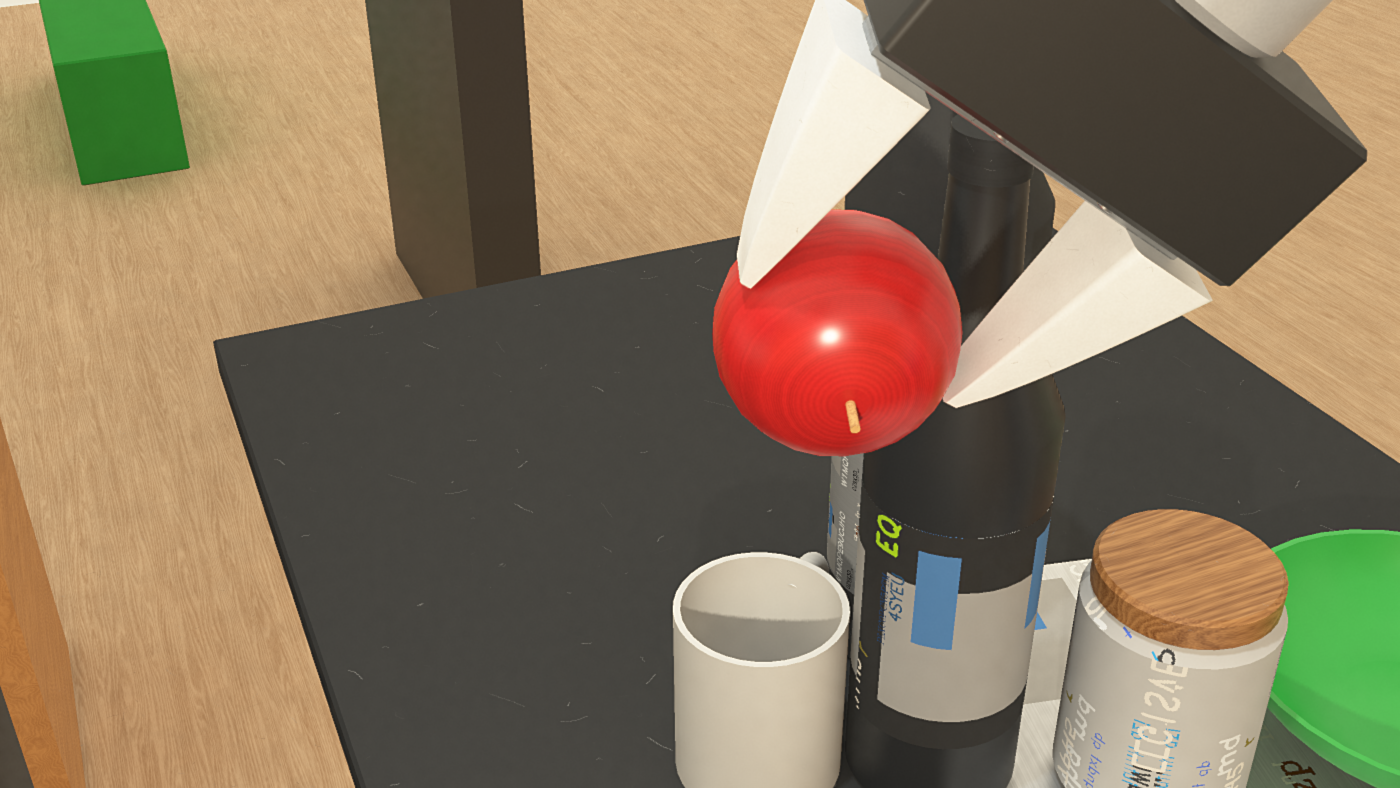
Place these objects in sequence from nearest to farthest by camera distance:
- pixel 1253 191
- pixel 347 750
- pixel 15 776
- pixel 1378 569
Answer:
1. pixel 1253 191
2. pixel 347 750
3. pixel 1378 569
4. pixel 15 776

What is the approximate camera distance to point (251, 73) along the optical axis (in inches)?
154.73

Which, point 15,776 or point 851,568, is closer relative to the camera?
point 851,568

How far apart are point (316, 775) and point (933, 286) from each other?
161.9 centimetres

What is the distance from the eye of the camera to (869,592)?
24.17 inches

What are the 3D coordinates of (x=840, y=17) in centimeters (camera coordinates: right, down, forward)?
(3.3, -8.8, 35.4)

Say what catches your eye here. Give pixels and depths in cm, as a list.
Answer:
- jar [1170,655]: 58.8 cm
- bottle [956,529]: 57.1 cm

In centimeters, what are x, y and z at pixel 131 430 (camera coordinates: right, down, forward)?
(-93.7, 6.0, 249.3)

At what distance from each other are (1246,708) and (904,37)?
38.3cm

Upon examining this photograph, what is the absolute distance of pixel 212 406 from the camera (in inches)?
100.59

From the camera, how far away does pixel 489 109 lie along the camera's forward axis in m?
2.284

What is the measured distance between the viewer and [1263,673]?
597 mm

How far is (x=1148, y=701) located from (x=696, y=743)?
0.187 metres

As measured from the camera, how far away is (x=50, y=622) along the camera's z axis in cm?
186.4

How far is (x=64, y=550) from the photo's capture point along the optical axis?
2221 mm

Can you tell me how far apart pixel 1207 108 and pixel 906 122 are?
0.221 ft

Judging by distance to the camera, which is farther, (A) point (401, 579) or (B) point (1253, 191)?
(A) point (401, 579)

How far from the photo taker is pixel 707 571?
0.660 meters
